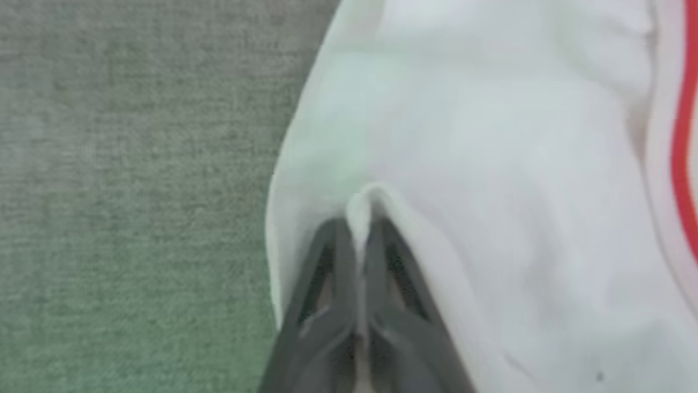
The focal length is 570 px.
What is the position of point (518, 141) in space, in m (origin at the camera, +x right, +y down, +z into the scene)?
(0.030, -0.010, 0.098)

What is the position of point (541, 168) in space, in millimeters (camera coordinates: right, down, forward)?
(34, -5, 99)

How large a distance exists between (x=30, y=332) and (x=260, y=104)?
0.06 meters

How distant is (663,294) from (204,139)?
8.8cm

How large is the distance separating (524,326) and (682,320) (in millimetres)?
30

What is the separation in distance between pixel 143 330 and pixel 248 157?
0.04 metres

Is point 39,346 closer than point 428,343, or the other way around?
point 428,343

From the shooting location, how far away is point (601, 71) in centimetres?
10.0

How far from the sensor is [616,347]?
3.97 inches

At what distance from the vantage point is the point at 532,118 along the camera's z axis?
3.88 inches

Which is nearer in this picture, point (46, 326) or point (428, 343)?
point (428, 343)

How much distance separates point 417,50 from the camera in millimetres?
96

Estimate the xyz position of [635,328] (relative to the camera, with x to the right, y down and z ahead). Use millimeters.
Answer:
(51, 23, 100)

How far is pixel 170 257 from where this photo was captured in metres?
0.10

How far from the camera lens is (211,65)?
0.324 ft

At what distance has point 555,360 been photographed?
0.334 feet

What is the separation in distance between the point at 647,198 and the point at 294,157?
65 mm

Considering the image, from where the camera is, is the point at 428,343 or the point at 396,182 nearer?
the point at 428,343

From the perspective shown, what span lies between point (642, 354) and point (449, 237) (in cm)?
4.1

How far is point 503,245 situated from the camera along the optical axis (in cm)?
10.0

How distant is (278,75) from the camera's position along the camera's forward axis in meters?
0.10
